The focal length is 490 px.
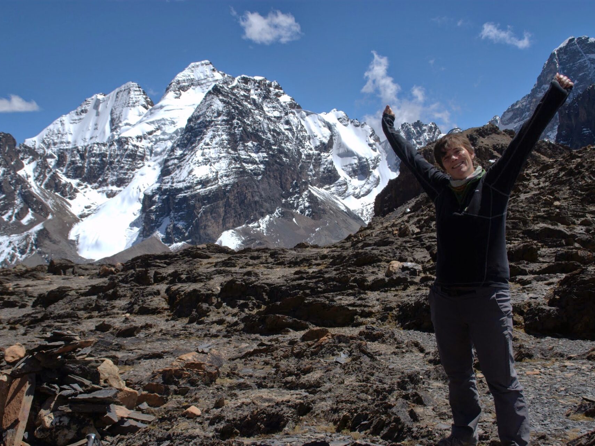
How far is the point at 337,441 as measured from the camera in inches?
231

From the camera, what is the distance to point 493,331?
4.10 m

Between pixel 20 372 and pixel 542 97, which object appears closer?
pixel 542 97

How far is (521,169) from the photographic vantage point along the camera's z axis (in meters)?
4.23

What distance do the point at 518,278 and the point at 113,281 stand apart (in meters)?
23.1

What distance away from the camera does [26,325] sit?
73.1 feet

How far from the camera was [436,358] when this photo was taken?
977 centimetres

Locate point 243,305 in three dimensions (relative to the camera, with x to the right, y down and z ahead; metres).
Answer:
(-2.14, 3.28, 19.55)

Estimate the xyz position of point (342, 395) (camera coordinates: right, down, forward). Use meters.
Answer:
(0.69, 2.68, 7.66)

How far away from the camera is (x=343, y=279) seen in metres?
18.8

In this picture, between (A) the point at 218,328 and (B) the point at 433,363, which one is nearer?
(B) the point at 433,363

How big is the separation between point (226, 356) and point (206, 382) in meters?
2.93

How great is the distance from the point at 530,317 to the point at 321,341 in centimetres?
491

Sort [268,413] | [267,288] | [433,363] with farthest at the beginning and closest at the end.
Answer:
1. [267,288]
2. [433,363]
3. [268,413]

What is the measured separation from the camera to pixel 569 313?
10922 millimetres

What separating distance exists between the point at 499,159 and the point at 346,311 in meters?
12.0

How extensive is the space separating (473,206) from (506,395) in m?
1.58

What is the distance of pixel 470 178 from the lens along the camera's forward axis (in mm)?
4360

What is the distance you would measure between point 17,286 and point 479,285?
37630 mm

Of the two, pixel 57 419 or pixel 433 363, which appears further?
pixel 433 363

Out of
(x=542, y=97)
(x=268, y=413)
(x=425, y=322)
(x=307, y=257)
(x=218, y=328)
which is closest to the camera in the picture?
(x=542, y=97)

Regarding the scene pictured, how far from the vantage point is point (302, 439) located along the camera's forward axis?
6.25 metres

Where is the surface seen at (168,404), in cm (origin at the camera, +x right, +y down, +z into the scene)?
(-229, 322, 875)
